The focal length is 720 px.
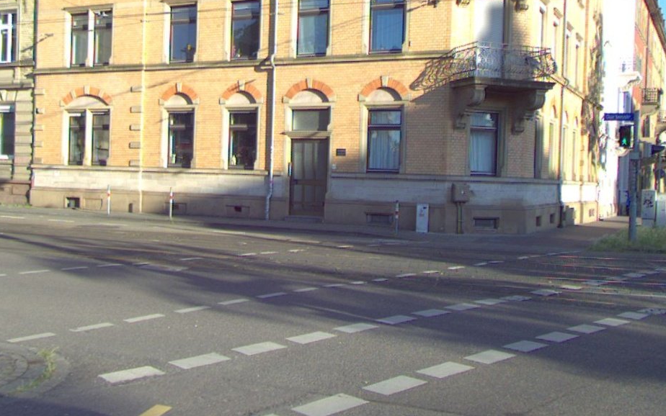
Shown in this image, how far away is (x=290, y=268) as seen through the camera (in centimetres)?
1231

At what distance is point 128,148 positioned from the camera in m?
24.4

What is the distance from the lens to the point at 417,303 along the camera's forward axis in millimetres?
9165

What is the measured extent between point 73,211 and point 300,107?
8977mm

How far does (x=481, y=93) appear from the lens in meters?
20.6

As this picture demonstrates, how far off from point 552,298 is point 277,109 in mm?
14080

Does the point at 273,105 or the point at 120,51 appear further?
the point at 120,51

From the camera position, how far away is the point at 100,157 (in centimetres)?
2560

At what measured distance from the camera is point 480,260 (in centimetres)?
1470

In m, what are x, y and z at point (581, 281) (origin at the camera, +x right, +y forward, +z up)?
(3.79, 11.95, -1.10)

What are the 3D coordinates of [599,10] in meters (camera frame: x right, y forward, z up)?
(11.55, 33.55, 8.42)

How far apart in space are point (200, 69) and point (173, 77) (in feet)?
3.44

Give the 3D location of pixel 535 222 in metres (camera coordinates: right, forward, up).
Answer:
(6.13, 23.32, -0.41)

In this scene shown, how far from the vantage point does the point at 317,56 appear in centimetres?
2231

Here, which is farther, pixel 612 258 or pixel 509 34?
pixel 509 34

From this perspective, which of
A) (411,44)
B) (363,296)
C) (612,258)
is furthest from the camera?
(411,44)

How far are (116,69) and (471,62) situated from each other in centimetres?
1189

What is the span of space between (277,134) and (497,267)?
35.7ft

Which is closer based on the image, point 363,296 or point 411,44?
point 363,296

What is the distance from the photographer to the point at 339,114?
73.1 ft

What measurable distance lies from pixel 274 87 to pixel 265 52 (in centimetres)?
115

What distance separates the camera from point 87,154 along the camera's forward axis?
24.9 meters

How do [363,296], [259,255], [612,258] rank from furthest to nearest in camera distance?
[612,258] > [259,255] > [363,296]
